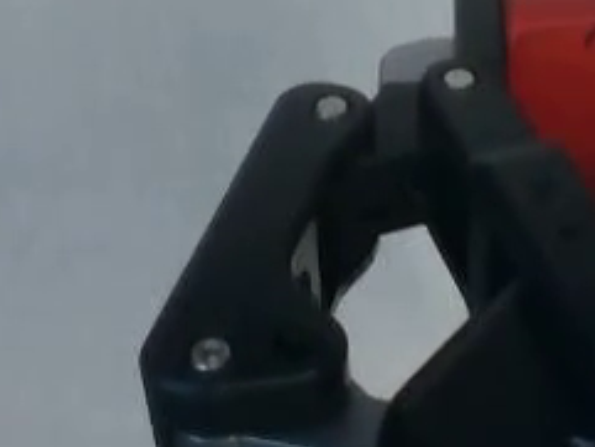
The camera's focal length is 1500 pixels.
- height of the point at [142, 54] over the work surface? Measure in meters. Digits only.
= 0.000
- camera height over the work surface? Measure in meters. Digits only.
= 0.444
